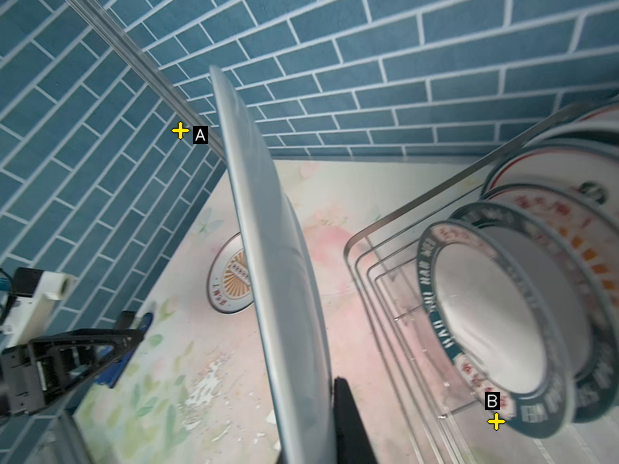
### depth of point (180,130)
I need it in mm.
753 millimeters.

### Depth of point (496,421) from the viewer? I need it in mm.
263 millimeters.

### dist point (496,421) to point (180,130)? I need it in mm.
869 millimeters.

